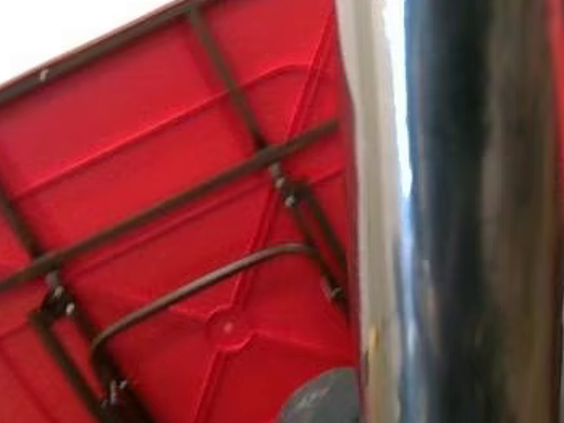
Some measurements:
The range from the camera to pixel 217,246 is 95 cm.
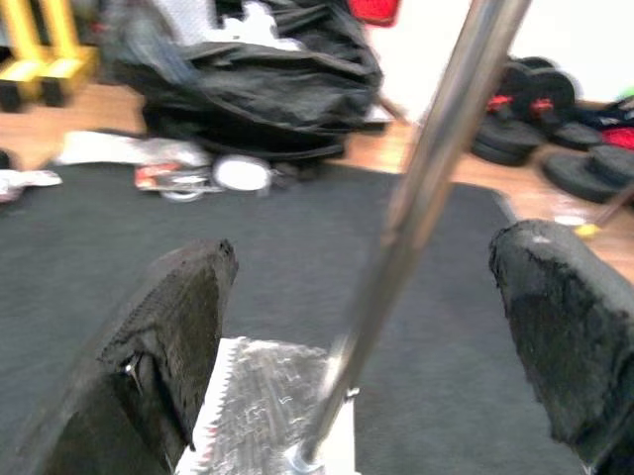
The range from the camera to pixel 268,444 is 30 cm.
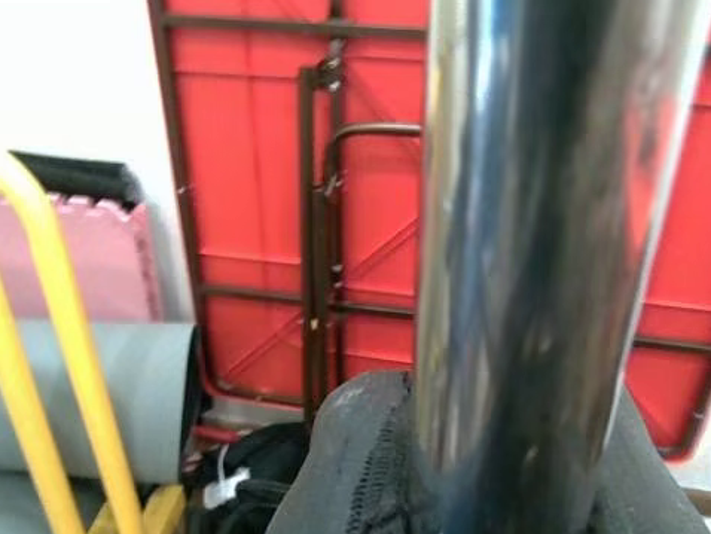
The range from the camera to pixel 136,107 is 98 cm.
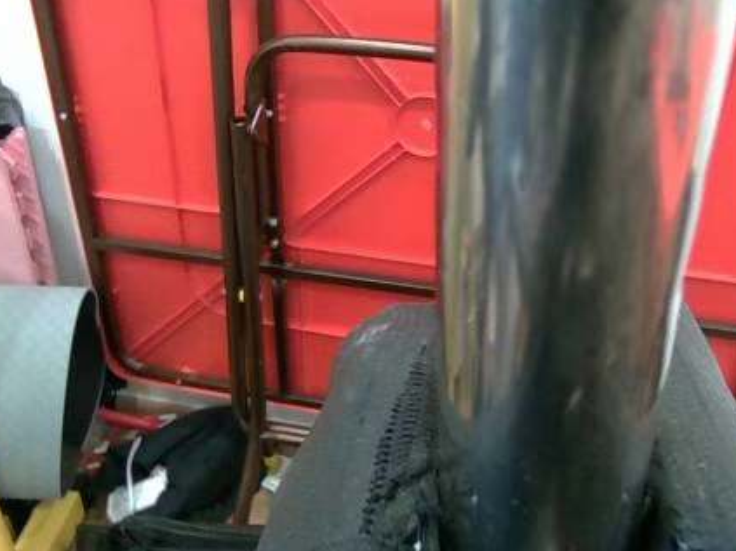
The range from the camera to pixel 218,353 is 99 cm.
